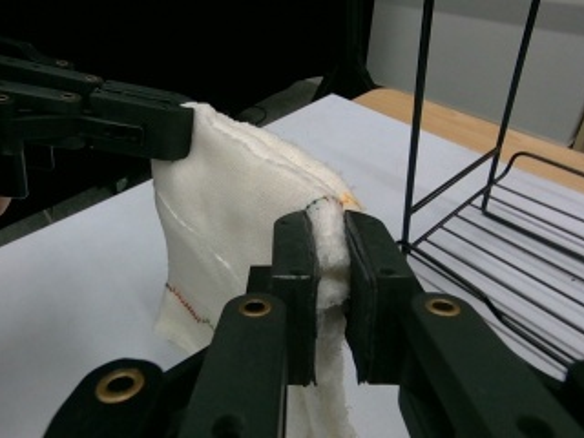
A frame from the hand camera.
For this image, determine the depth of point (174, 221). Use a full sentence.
Along the camera's viewing axis, point (174, 221) is 17.7 centimeters out.

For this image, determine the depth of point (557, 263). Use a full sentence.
Along the camera's viewing axis, point (557, 263) is 28.7 centimeters out.

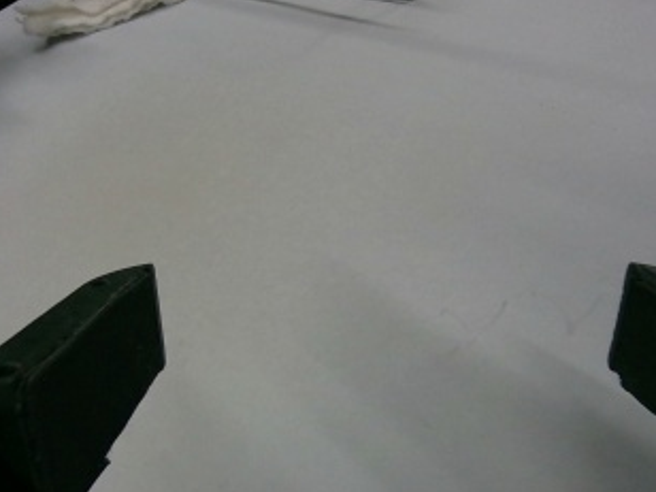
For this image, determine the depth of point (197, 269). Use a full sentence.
Along the camera's viewing axis, point (197, 269) is 18.4 centimeters out.

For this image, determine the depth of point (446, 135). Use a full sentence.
Along the camera's viewing axis, point (446, 135) is 18.7 centimeters out.

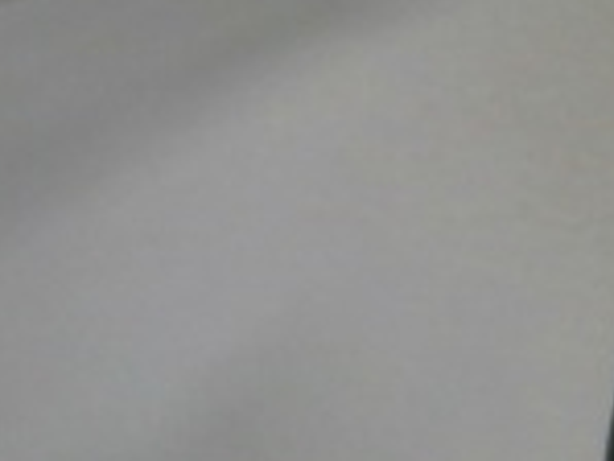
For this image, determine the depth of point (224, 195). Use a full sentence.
Along the camera's viewing axis, point (224, 195) is 19.0 centimeters out.

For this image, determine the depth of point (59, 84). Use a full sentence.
Along the camera's viewing axis, point (59, 84) is 20.1 centimeters out.

